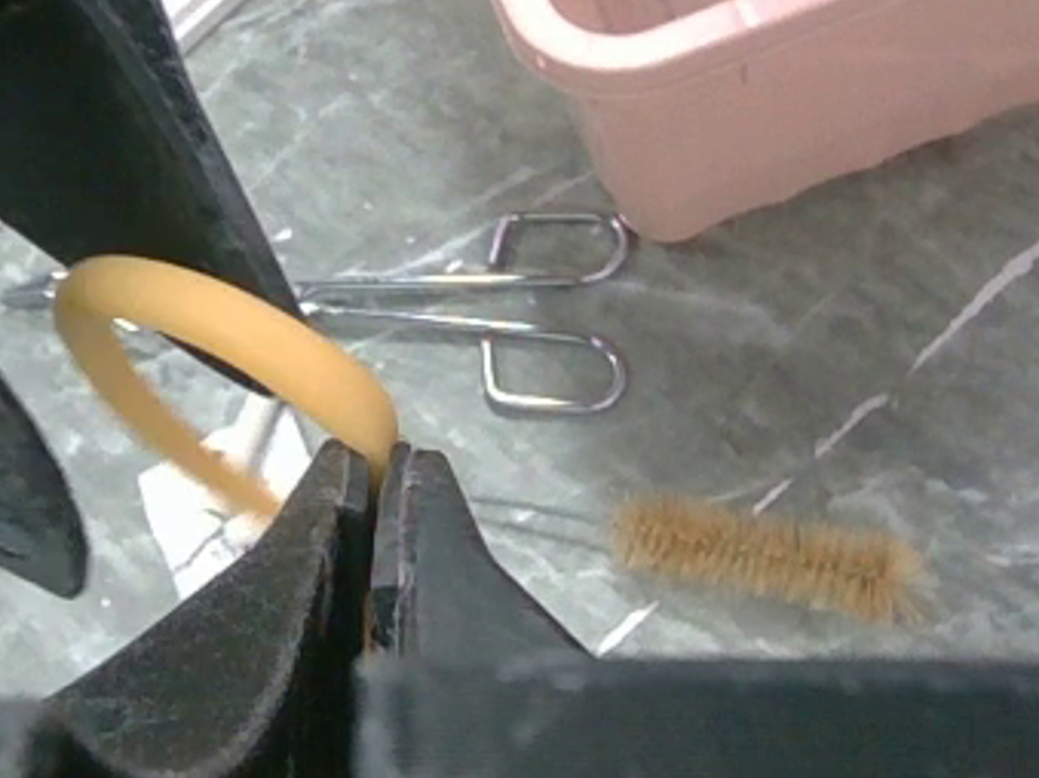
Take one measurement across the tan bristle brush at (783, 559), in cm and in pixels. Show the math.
Physical size: about 9.3 cm
Edge pixels: (615, 529), (919, 584)
Apparent size = sqrt((919 - 615)^2 + (584 - 529)^2) = 309 px
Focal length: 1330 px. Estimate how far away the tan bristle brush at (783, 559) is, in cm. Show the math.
Depth = focal length * physical size / apparent size = 1330 * 9.3 / 309 = 40.0 cm
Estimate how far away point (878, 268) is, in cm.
44.5
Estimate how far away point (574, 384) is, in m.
0.448
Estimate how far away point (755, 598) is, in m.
0.407
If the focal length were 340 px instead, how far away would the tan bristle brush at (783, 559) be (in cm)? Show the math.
Depth = focal length * physical size / apparent size = 340 * 9.3 / 309 = 10.2 cm
